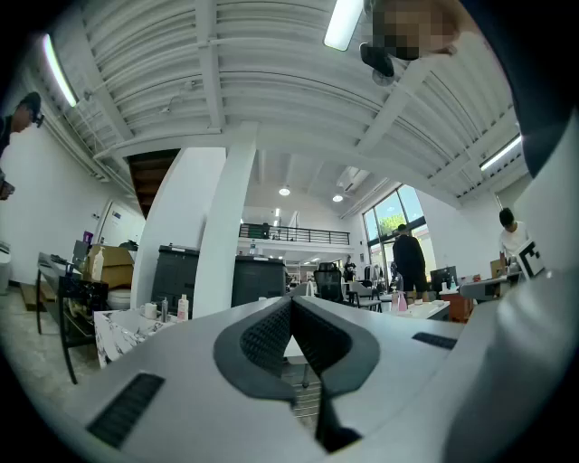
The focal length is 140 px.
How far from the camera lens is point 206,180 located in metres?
2.117

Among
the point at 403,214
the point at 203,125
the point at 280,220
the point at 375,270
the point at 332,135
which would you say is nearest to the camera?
the point at 203,125

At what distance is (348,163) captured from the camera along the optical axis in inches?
67.40

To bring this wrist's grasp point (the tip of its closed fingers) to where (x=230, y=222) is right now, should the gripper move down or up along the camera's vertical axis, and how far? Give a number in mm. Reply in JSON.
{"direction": "up", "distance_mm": 126}

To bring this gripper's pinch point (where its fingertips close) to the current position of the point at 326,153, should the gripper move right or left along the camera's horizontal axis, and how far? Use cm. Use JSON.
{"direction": "right", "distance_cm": 46.3}

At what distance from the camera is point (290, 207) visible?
23.584 ft

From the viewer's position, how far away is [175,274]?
949 mm

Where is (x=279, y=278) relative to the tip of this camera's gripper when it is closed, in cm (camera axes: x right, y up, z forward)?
(-10.6, -38.4, 111.1)

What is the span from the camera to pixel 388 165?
168.6 centimetres

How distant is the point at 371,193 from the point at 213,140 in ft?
20.391

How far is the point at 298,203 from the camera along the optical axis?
7333 millimetres

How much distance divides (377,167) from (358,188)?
520.6 cm

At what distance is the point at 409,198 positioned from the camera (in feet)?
13.748

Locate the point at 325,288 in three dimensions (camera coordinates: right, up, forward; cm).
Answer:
(61.5, -99.3, 222.3)

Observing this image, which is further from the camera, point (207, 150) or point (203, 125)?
point (207, 150)

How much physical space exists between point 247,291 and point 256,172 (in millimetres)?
6538

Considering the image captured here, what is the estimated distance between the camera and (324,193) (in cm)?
727.9

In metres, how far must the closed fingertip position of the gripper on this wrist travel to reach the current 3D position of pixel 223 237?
0.928

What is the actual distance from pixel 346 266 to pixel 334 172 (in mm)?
4210

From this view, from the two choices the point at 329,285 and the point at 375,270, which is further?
the point at 375,270

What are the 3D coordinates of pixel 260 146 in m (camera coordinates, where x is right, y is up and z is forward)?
(-0.366, 1.064, 1.508)

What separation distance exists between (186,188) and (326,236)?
6796mm

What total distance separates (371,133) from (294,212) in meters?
6.134

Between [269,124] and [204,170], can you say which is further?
[204,170]

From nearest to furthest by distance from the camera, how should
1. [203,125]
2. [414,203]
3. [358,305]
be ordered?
[203,125] < [358,305] < [414,203]

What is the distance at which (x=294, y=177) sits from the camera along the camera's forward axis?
6.519 m

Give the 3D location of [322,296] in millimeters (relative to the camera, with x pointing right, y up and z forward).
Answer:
(559, -1102, 2169)
